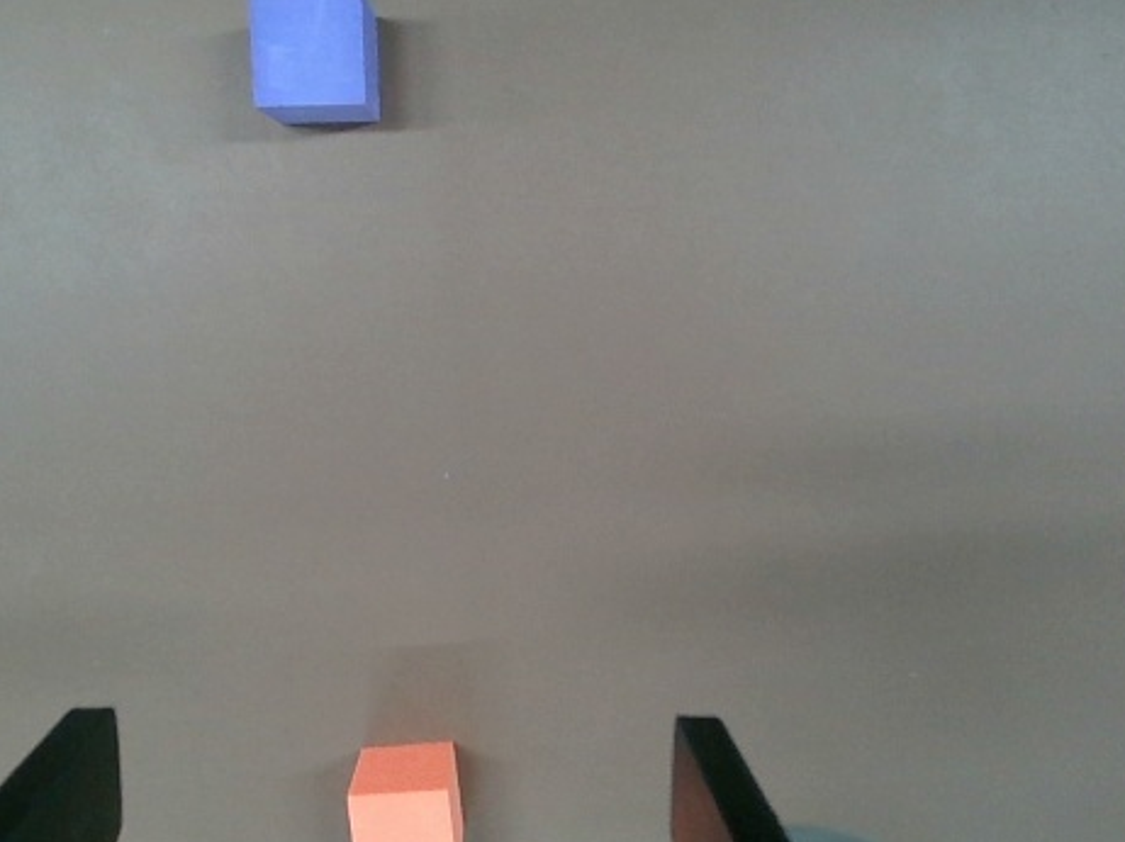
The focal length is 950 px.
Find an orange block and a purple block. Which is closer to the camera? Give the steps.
Orange block: pixel (407, 816), depth ≈ 55.4 cm
Purple block: pixel (315, 54), depth ≈ 49.2 cm
Comparison: 49.2 < 55.4
Answer: purple block
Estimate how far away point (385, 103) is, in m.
0.56
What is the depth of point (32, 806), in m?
0.12
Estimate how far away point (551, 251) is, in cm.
56.4
